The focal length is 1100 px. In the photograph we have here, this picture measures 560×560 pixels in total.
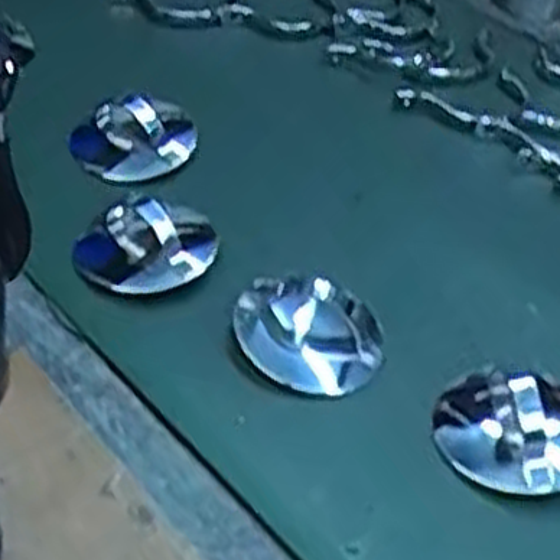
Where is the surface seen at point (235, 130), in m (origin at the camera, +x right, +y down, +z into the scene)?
(-0.031, -0.106, 0.768)

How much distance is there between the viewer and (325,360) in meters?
0.626

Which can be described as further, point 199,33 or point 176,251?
point 199,33

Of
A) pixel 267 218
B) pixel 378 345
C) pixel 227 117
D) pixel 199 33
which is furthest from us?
pixel 199 33

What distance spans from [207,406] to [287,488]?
65mm

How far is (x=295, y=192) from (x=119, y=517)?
282 mm

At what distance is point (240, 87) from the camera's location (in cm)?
80.9

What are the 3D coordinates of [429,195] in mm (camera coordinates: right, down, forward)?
(100, -57, 740)

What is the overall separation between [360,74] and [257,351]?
1.020 ft

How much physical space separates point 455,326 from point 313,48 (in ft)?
1.007

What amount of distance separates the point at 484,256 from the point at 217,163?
0.186 meters

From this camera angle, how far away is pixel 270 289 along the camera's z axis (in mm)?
620

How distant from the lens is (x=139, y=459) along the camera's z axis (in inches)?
21.34

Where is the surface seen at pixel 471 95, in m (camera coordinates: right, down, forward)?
(0.144, -0.139, 0.828)

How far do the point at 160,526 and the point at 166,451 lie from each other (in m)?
0.041

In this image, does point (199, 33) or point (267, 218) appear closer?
point (267, 218)

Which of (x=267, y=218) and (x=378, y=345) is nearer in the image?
(x=378, y=345)

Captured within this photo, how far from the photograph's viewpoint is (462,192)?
29.27 inches

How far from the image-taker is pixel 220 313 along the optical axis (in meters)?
0.621

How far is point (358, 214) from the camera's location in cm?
71.9

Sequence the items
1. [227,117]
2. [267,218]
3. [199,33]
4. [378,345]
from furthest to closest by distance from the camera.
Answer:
[199,33], [227,117], [267,218], [378,345]

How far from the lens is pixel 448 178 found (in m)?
0.755

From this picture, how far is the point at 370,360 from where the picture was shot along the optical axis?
0.611 meters
